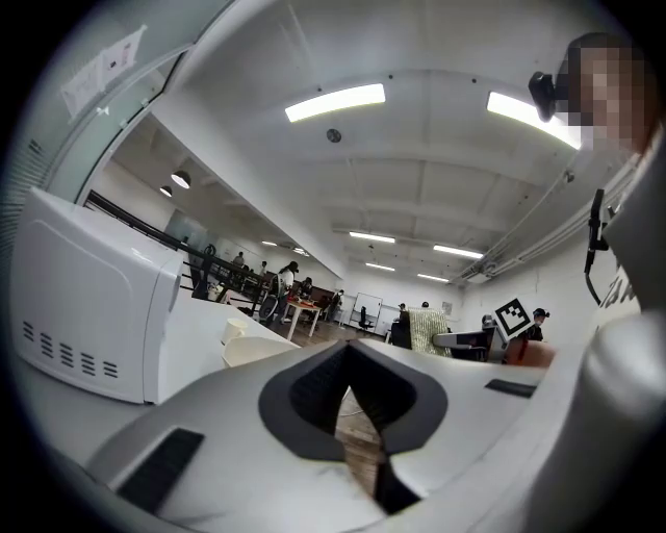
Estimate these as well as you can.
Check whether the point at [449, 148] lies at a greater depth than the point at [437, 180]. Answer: nope
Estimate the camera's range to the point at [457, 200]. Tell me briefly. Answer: Depth: 2.72 meters.
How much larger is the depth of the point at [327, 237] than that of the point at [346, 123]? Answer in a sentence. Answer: The point at [327, 237] sits 2.95 meters further back.
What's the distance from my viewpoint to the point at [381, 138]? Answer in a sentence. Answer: I'd say 2.16 meters.
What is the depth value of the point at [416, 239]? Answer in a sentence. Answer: I'd estimate 4.29 meters.
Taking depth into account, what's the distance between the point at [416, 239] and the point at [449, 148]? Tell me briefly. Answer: Roughly 2.72 meters in a straight line.
